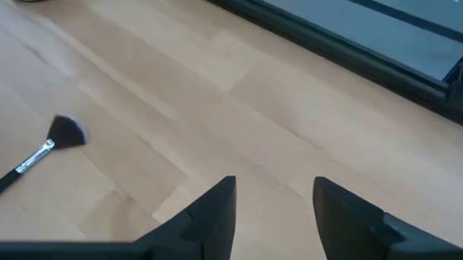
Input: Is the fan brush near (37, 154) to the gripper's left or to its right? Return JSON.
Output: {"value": "left"}
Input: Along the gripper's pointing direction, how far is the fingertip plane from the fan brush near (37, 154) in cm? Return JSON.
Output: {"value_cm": 15.3}
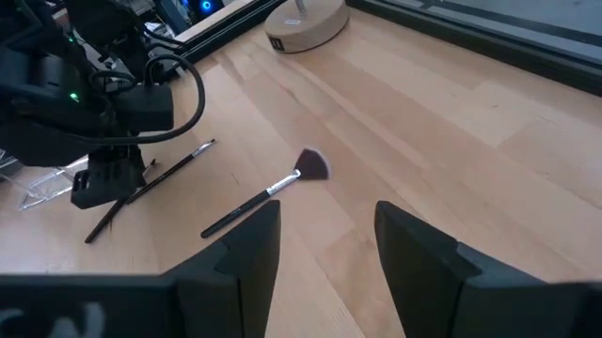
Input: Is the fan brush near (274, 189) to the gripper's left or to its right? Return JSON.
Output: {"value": "left"}
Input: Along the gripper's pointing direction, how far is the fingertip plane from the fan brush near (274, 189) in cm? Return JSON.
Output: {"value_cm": 20.3}
